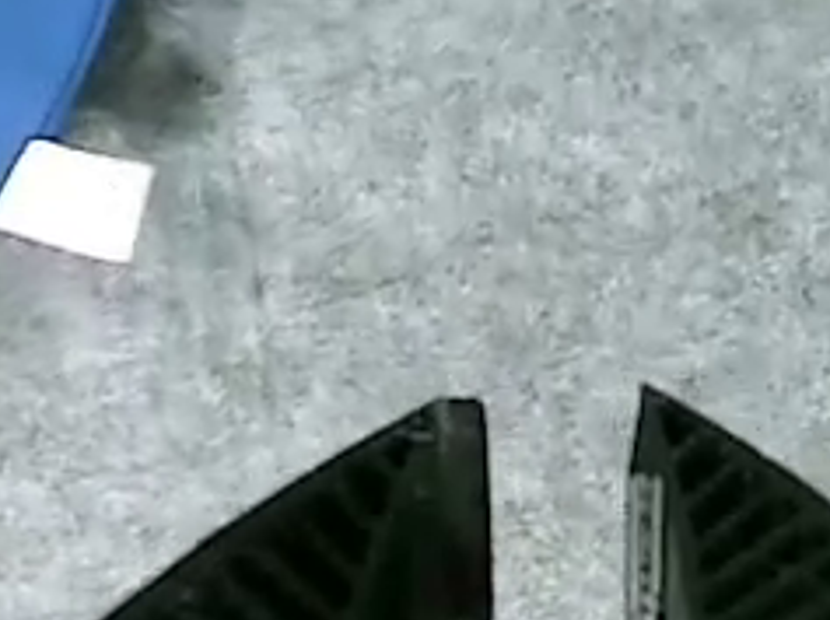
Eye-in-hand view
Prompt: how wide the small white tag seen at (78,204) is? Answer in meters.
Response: Probably around 0.018 m.

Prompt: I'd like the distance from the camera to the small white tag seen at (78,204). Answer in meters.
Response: Depth: 0.207 m.

